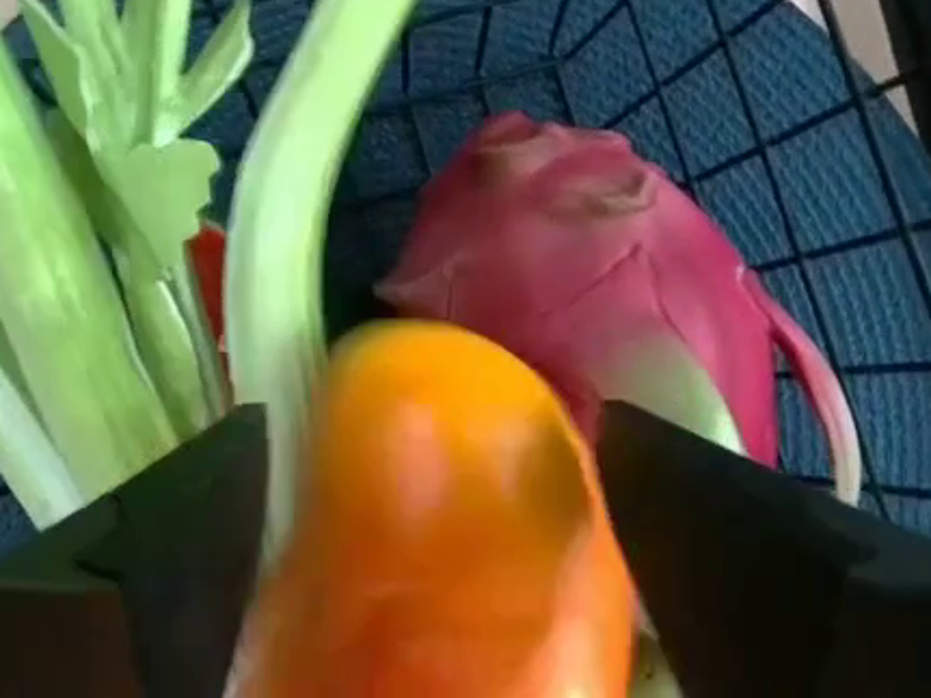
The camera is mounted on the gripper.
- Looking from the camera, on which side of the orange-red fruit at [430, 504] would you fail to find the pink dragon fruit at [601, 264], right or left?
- Left.
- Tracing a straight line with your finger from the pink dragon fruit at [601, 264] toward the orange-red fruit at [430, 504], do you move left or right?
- Left.
